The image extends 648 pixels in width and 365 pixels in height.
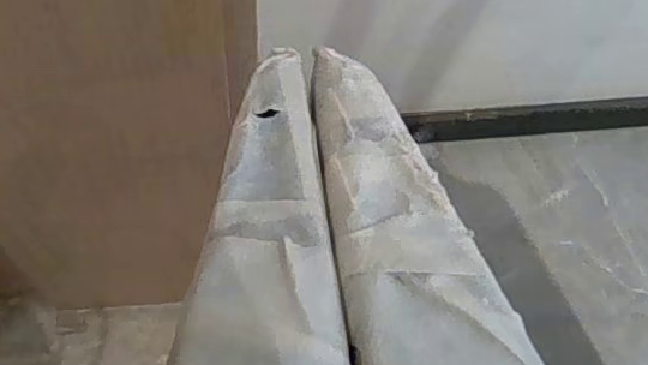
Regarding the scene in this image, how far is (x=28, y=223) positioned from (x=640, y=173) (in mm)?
617

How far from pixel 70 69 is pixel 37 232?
0.217 metres

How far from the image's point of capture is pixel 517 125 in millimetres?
843

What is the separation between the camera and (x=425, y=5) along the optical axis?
2.075 feet

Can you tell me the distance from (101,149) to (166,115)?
0.177 feet

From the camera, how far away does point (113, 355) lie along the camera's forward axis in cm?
71.6

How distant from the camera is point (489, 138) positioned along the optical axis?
0.849 m

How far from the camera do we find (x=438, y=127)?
0.828m

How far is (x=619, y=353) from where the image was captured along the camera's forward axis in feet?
2.511

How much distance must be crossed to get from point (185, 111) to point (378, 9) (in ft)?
0.866

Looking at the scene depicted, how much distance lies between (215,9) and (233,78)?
6.5 cm

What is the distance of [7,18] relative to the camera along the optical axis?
324 mm

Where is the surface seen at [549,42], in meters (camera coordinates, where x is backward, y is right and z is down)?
(-0.709, 0.196, -0.125)

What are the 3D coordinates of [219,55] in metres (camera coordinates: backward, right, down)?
(-0.369, -0.051, -0.061)

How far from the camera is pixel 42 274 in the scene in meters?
0.625

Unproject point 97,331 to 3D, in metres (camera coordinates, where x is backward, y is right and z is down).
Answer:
(-0.720, -0.211, 0.138)

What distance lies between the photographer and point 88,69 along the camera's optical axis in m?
0.366
